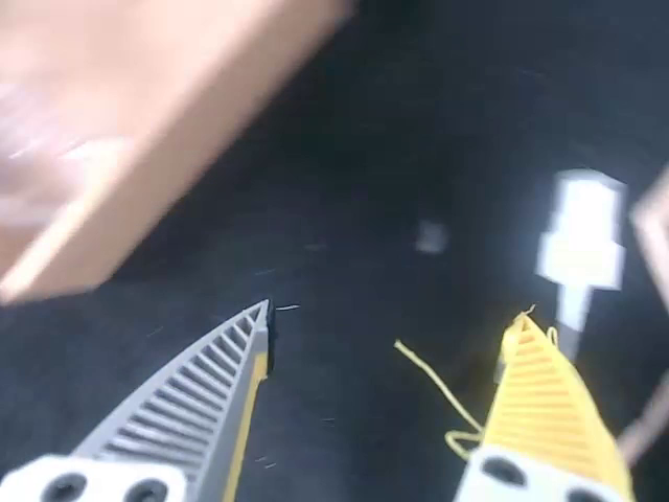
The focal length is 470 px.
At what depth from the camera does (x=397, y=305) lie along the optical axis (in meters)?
0.200

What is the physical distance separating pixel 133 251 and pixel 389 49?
0.145m

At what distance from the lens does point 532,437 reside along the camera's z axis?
8.7cm

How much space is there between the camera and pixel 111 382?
21.4 cm

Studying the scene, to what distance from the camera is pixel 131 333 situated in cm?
21.4

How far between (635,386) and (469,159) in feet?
0.364

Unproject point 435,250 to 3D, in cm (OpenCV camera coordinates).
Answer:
(4.8, 0.3, 19.9)

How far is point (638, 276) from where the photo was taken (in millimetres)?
190

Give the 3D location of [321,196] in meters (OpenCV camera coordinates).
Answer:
(0.000, -0.021, 0.206)

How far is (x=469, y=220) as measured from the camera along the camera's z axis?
198 mm

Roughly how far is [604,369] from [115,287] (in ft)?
0.687

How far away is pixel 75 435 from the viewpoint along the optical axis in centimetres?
21.4

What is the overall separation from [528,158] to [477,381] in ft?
0.310

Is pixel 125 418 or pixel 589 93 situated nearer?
pixel 125 418

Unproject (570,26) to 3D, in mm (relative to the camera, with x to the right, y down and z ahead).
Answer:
(106, -93, 204)

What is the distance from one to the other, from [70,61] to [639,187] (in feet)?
0.848

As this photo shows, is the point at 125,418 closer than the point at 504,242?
Yes

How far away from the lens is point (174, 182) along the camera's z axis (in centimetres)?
19.4

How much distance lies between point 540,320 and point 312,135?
122mm

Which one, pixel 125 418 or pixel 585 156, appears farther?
pixel 585 156

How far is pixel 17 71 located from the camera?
22.8 centimetres
